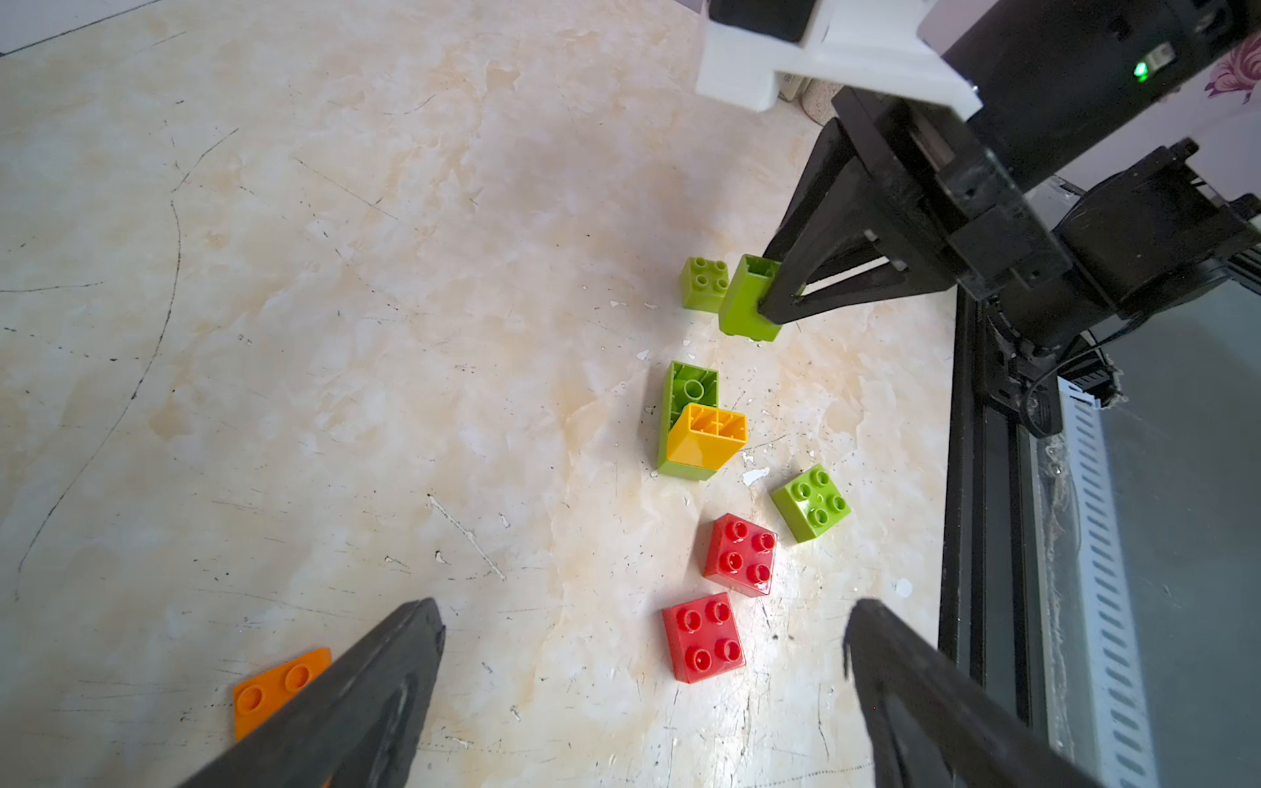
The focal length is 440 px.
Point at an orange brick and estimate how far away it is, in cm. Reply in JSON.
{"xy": [269, 691], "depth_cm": 17.8}
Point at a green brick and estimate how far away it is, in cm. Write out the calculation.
Pixel: (812, 507)
Opposite edges: (785, 520), (836, 488)
Apparent size = sqrt((836 - 785)^2 + (520 - 488)^2) = 60 px
Actual size: about 3.6 cm
Distance = focal length * actual size / apparent size = 440 * 3.6 / 60 = 26.4 cm
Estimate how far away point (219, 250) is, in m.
0.27
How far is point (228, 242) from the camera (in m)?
0.27
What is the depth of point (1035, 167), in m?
0.15
